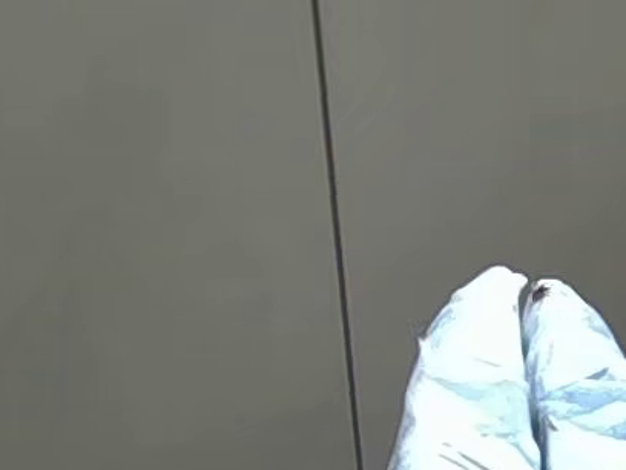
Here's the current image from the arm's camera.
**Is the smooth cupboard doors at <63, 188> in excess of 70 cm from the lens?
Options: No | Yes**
Yes

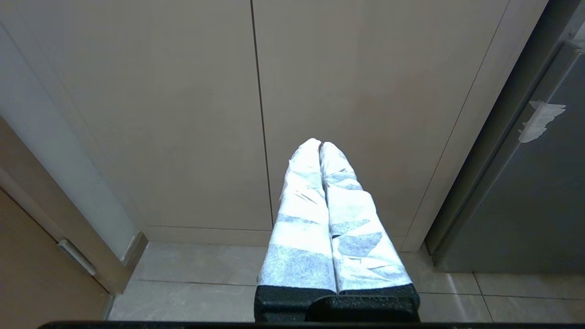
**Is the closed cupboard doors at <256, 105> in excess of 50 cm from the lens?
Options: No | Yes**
Yes

